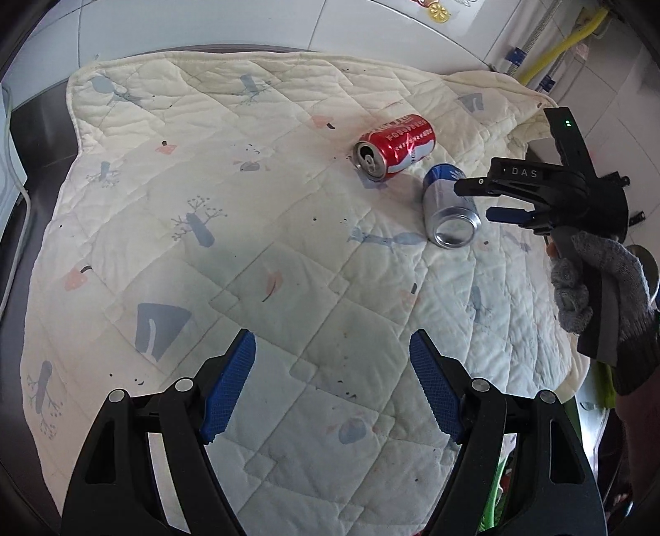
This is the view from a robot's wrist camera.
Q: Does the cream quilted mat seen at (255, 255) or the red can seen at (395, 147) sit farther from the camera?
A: Looks like the red can.
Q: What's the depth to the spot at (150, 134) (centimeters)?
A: I'd estimate 22.9cm.
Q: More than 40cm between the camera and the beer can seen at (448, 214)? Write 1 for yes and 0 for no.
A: 0
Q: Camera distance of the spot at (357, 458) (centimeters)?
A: 14.5cm or so.
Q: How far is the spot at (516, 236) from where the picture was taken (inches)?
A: 14.5in, roughly.
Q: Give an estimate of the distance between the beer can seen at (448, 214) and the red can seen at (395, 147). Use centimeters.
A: ~9.7cm
